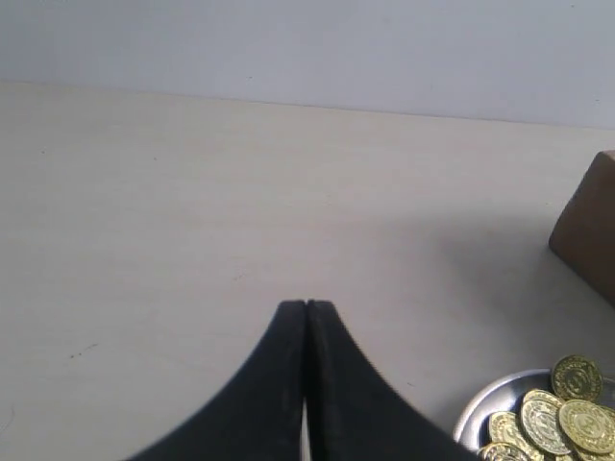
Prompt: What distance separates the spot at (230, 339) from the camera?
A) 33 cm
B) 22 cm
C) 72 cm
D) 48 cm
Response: A) 33 cm

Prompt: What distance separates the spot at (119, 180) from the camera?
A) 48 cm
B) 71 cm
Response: A) 48 cm

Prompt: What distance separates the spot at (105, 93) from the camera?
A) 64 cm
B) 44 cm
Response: A) 64 cm

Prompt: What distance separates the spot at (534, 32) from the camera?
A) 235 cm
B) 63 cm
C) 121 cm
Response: B) 63 cm

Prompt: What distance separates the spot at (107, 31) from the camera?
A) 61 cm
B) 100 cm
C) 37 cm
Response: A) 61 cm

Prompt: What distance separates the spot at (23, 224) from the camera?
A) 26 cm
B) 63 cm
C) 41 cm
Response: C) 41 cm

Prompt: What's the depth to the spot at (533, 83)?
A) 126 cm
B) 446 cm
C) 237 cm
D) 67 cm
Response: D) 67 cm

